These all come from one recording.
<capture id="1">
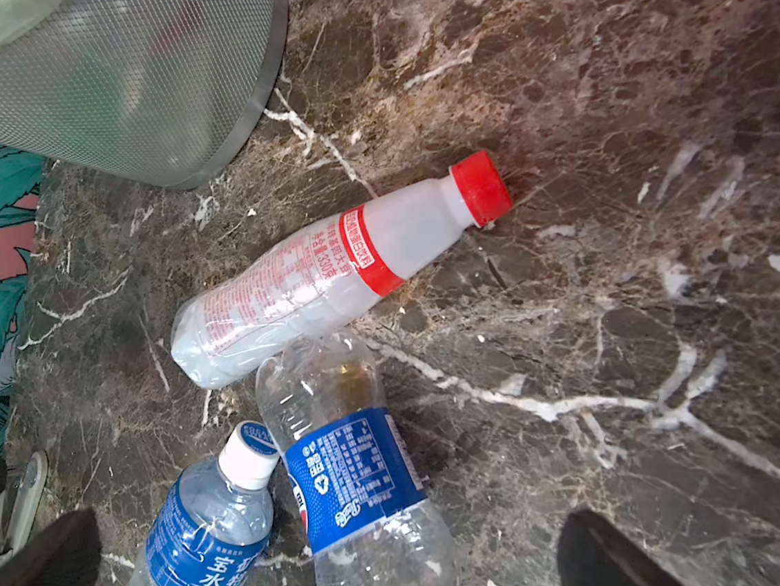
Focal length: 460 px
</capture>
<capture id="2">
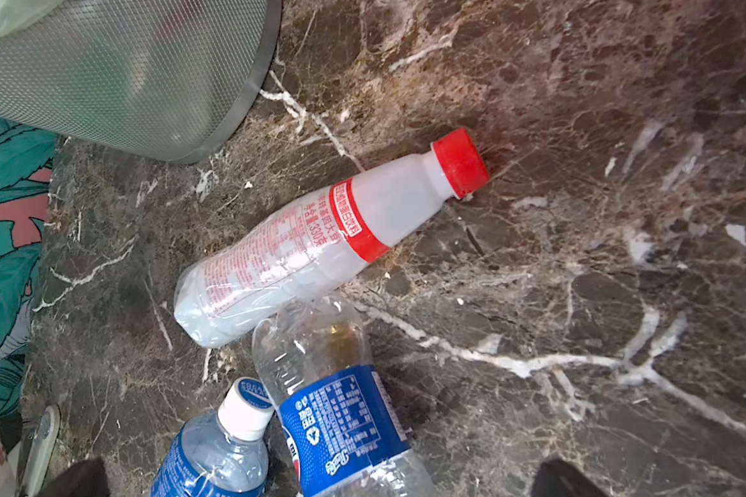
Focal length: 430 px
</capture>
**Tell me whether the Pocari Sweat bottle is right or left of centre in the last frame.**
left

